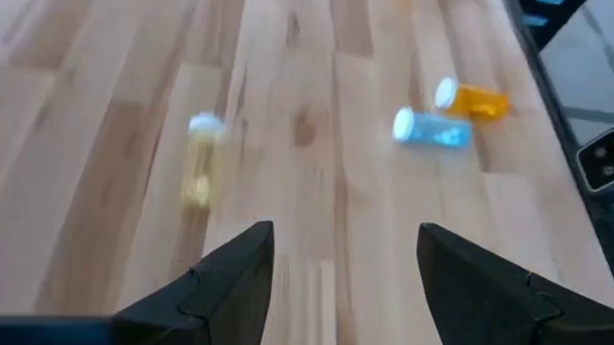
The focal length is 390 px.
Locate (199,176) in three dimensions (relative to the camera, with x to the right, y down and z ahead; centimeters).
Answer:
(-7.7, 0.3, 28.1)

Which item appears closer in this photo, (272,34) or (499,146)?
(499,146)

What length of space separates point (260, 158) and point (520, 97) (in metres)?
0.275

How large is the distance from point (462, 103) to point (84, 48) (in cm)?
32.9

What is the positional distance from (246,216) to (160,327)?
23.2 centimetres

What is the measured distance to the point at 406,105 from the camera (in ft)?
1.164

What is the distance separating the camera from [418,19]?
1.398 feet

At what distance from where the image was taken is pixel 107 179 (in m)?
0.268

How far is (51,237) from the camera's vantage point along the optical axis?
242mm

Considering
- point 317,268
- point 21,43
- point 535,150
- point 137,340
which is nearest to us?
point 137,340

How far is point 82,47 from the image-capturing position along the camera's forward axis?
1.063 ft

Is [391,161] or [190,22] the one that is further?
[190,22]

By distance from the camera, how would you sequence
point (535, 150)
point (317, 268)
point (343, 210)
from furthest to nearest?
point (535, 150), point (343, 210), point (317, 268)

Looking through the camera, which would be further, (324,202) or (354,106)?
(354,106)

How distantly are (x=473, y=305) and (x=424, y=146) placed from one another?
0.883ft

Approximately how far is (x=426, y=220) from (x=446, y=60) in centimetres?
19.1

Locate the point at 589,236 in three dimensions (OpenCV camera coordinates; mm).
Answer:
(234, 53, 314)

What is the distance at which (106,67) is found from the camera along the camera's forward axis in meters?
0.317

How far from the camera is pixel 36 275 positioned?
23.0 cm

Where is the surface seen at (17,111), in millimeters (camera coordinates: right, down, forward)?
(-207, -44, 283)

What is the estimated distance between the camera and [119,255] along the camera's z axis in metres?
0.244

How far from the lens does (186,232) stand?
0.259m

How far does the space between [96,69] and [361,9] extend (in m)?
0.267
